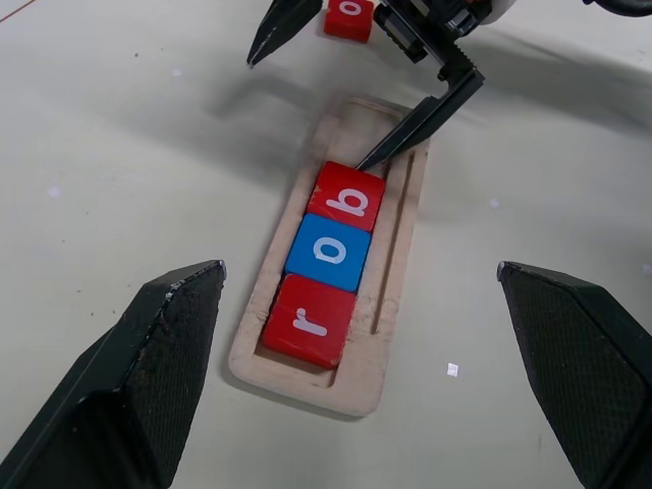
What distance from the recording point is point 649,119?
0.265 m

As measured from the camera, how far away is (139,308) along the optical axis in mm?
72

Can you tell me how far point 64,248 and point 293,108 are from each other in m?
0.132

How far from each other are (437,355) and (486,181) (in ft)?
0.337

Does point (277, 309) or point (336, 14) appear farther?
point (336, 14)

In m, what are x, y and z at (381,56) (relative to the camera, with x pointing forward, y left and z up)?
(0.255, -0.035, 0.122)

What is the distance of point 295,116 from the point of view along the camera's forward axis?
0.722ft

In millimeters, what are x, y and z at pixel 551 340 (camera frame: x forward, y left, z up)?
(80, -45, -19)

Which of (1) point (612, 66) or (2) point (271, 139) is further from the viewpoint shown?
(1) point (612, 66)

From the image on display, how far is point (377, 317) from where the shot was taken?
167mm

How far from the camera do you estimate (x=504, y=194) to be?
0.701 feet

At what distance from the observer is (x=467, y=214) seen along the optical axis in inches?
8.00

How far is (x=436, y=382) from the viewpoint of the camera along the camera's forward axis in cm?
15.9

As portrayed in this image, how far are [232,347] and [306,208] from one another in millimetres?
71

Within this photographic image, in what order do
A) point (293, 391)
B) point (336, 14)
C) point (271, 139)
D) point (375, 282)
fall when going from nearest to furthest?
point (293, 391) → point (375, 282) → point (271, 139) → point (336, 14)

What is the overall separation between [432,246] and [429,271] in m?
0.014

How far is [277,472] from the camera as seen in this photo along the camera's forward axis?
13.6 cm

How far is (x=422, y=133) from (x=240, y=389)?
140 millimetres

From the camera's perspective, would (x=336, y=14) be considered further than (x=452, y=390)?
Yes

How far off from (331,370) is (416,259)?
2.60 inches

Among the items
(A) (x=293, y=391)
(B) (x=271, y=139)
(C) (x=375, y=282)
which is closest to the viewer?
(A) (x=293, y=391)

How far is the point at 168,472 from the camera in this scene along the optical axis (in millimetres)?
70

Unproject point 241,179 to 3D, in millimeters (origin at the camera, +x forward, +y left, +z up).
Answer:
(195, 41, 32)
